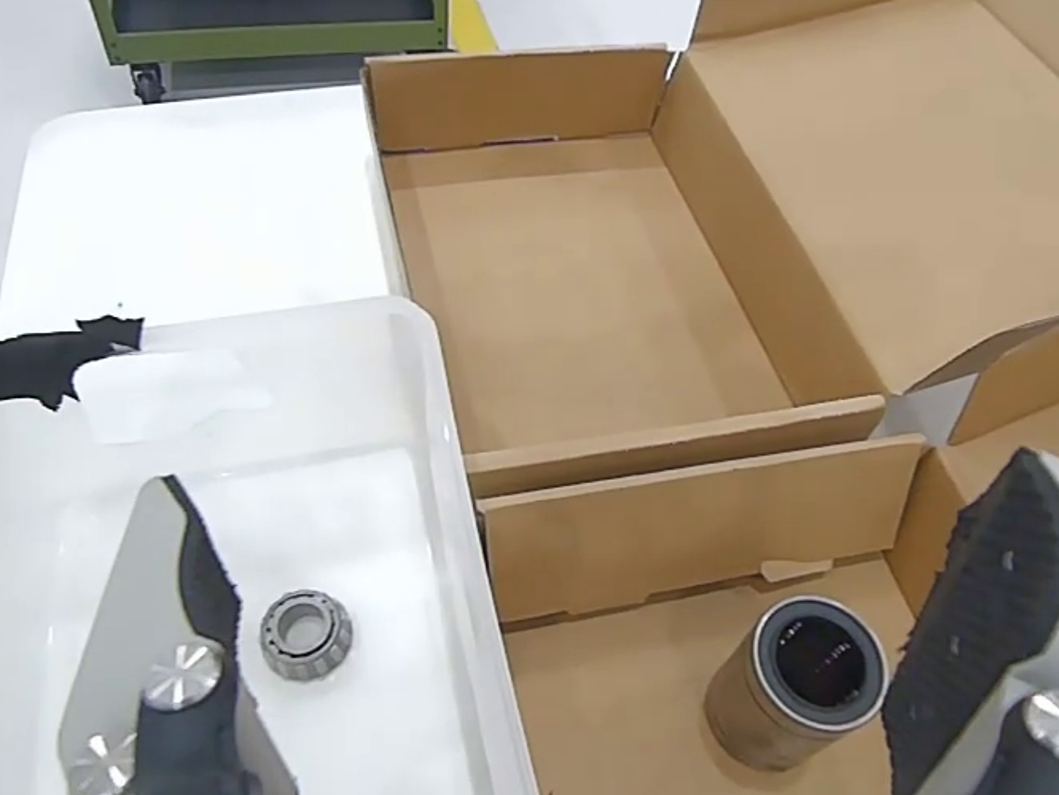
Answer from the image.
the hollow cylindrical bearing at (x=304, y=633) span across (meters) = 0.038
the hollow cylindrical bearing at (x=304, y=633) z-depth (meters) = 0.332
